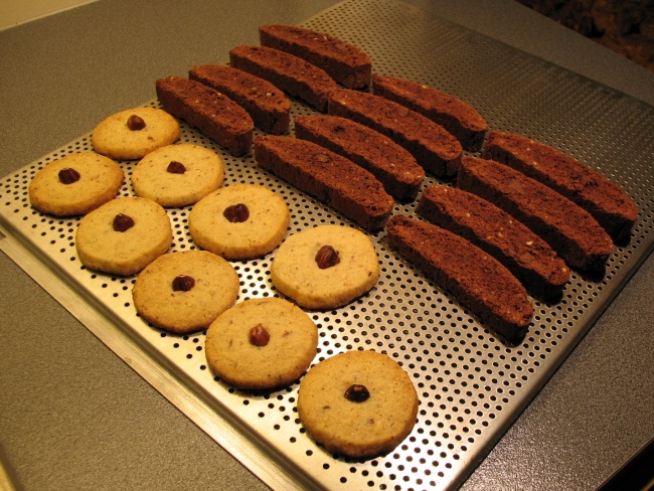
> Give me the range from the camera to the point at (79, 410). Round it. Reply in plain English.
Around 16in.
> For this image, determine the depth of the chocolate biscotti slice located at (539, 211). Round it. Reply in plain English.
I'd say 19in.
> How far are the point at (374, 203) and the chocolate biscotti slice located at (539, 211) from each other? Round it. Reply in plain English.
Approximately 3in.
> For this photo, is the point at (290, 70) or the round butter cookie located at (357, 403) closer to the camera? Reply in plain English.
The round butter cookie located at (357, 403).
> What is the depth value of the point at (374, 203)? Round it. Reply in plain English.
Somewhere near 19in.
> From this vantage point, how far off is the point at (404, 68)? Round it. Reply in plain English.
Close to 24in.
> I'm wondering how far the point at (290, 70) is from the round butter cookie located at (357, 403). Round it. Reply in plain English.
It comes to 10in.
